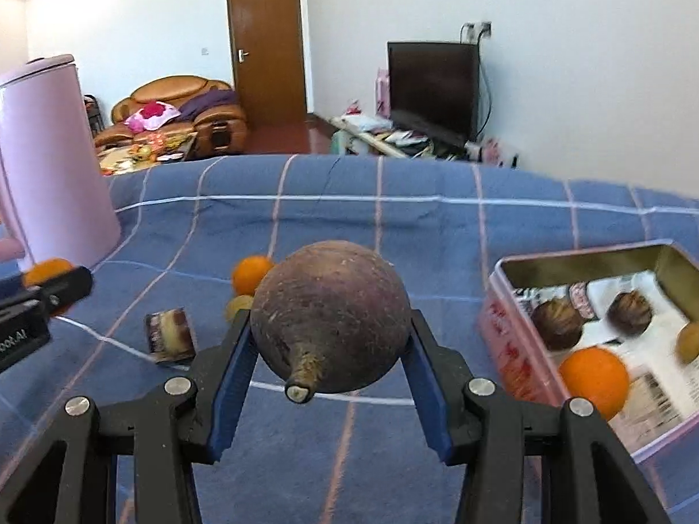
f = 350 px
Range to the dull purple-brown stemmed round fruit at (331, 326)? roughly 8.7 centimeters
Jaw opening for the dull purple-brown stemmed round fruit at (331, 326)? roughly 4.6 centimeters
